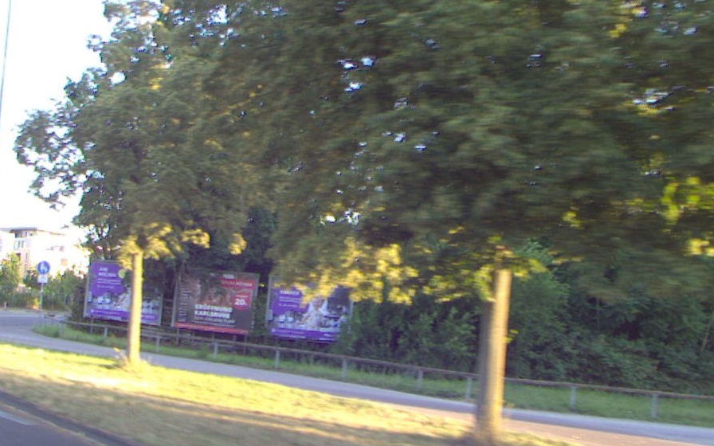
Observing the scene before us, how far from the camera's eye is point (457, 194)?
8.91m

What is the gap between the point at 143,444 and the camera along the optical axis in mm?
8034

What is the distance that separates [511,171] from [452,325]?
21840mm

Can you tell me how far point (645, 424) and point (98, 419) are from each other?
53.2 ft

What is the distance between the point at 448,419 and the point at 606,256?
26.3 ft

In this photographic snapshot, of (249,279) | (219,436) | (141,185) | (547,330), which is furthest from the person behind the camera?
(249,279)

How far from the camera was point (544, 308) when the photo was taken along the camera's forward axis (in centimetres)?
3178

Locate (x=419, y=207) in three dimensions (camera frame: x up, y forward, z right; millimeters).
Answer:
(160, 9271, 691)

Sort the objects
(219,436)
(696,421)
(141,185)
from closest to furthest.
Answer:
(219,436)
(141,185)
(696,421)

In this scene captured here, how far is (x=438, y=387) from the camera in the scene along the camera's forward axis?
24.6 meters

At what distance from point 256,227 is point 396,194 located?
25156 mm

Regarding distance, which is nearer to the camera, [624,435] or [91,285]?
[624,435]

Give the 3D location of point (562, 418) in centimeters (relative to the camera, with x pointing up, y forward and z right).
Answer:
(-470, 1992, 507)

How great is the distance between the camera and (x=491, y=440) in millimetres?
12381

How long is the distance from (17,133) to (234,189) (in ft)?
17.0

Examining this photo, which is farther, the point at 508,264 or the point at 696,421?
the point at 696,421

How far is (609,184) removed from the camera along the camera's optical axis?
26.9ft

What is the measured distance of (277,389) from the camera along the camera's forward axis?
1796 cm

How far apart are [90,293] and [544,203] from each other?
30.5 meters

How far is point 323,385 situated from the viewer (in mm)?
21215

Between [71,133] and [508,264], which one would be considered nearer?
[508,264]

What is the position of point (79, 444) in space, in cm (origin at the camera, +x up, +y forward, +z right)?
(-230, 803, -300)

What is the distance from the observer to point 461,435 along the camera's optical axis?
13.9 metres
